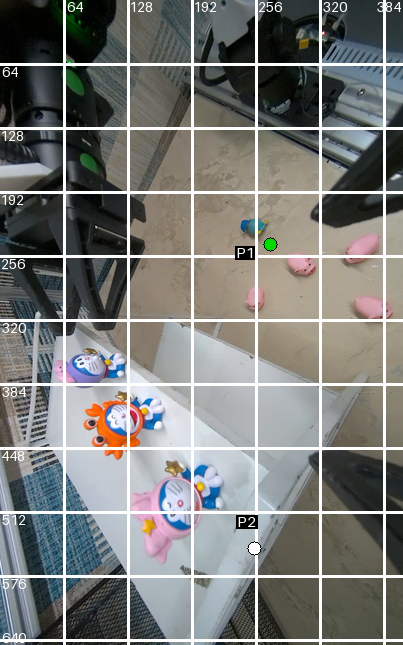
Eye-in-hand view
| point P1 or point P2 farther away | point P1 |
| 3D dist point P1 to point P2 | 469 mm |
